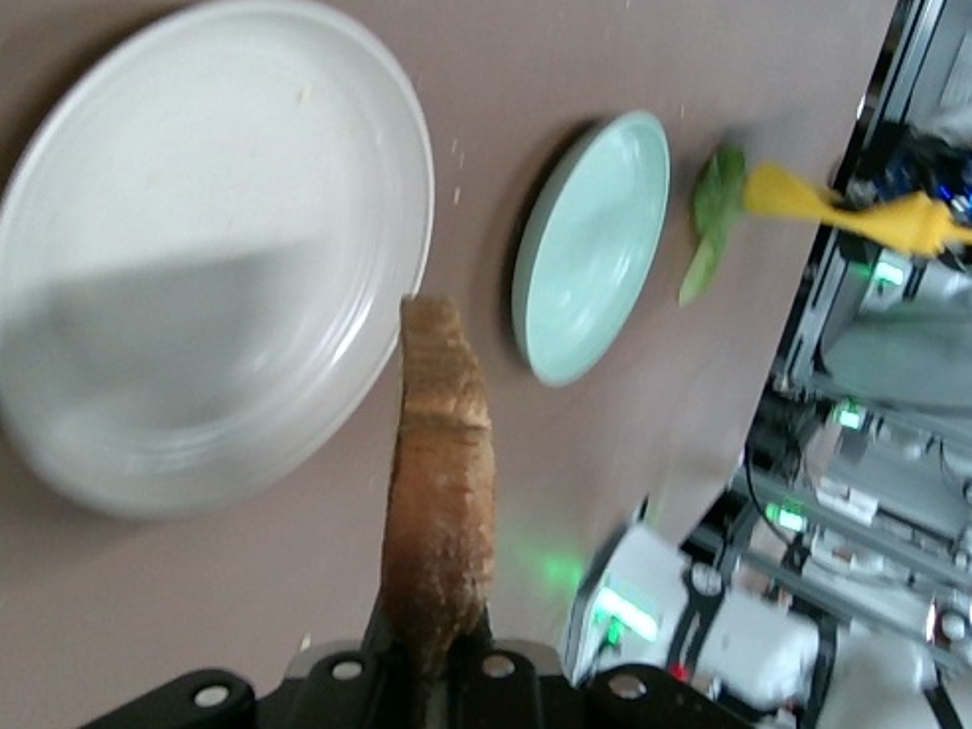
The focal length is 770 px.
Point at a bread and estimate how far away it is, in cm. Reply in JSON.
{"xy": [439, 498], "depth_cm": 13.3}
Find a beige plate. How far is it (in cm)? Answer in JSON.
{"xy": [182, 273], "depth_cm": 28.1}
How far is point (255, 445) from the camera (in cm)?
33.8
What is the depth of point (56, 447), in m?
0.25
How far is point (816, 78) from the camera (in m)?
0.99
